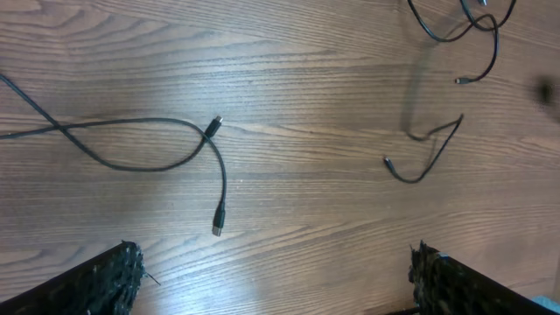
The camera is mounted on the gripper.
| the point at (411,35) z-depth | 492mm. |
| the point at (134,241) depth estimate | 377mm. |
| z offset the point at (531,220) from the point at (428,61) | 195mm. |
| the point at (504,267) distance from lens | 696mm. |
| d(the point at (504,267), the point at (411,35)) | 618mm. |
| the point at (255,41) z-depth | 396mm. |
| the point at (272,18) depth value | 400mm. |
